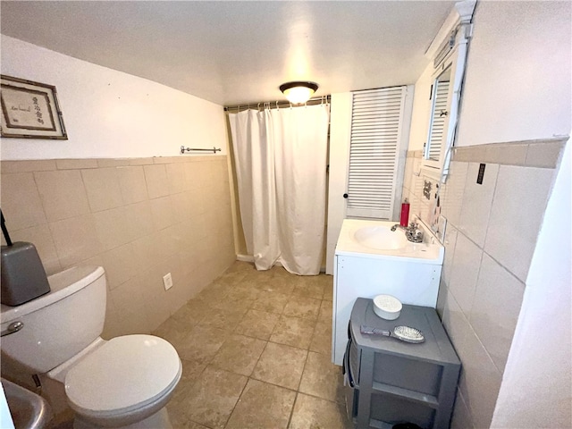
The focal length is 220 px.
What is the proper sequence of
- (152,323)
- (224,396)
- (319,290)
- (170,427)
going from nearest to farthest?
(170,427) < (224,396) < (152,323) < (319,290)

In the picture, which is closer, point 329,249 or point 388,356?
point 388,356

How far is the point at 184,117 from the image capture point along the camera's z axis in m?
1.95

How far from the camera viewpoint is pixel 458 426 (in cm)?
85

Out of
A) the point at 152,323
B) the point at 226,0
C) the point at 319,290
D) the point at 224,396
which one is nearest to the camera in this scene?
the point at 226,0

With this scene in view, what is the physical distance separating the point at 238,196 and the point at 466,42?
2.38 m

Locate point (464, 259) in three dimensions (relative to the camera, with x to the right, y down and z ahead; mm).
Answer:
(702, 178, 866)

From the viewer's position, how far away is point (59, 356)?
1017mm

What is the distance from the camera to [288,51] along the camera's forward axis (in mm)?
1212

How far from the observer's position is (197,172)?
214cm

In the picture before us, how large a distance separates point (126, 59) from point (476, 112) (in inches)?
69.8

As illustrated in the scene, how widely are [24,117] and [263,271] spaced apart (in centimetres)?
221

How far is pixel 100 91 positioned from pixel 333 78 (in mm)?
1543

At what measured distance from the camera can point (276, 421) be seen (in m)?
1.15

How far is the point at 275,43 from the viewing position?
3.70 feet

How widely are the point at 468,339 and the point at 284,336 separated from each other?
1.22 metres

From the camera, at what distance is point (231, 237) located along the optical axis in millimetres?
2795

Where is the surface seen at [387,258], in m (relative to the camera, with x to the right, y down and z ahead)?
(0.53, 0.23, 1.15)

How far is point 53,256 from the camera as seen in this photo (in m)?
1.16

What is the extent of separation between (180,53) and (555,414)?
2018 millimetres

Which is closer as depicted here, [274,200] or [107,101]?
[107,101]

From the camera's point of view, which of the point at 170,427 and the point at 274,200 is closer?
the point at 170,427

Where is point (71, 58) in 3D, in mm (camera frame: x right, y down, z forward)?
(-1171, -853, 1203)
